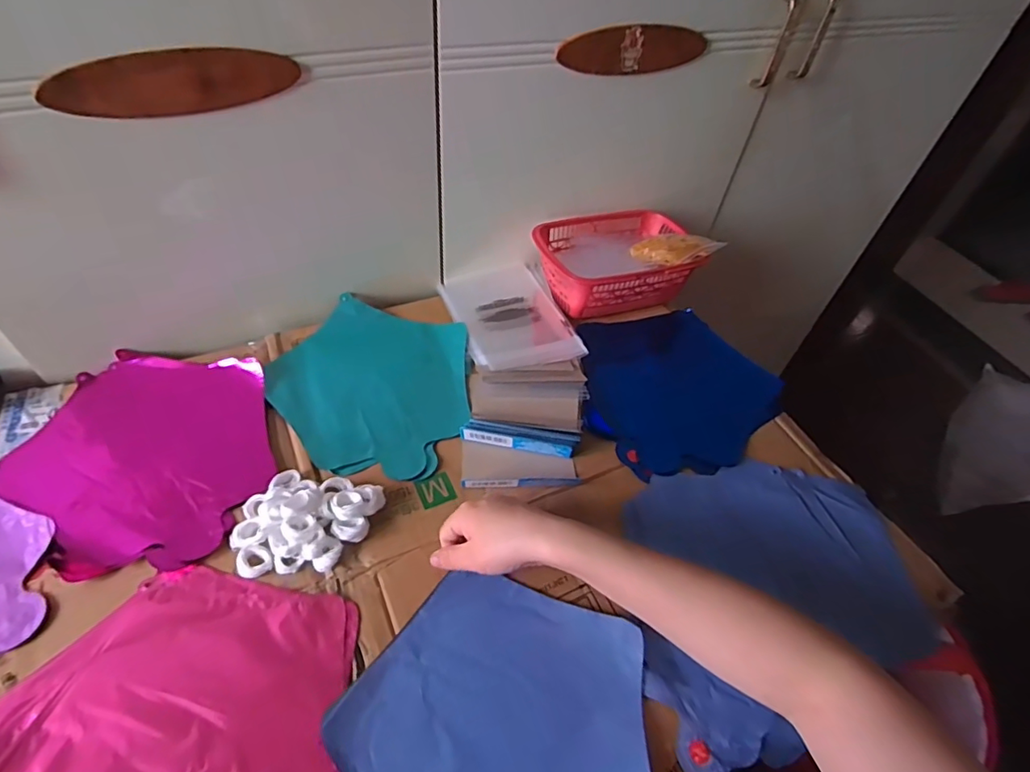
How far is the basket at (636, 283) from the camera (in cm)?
73.1
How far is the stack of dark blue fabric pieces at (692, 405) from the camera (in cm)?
64.1
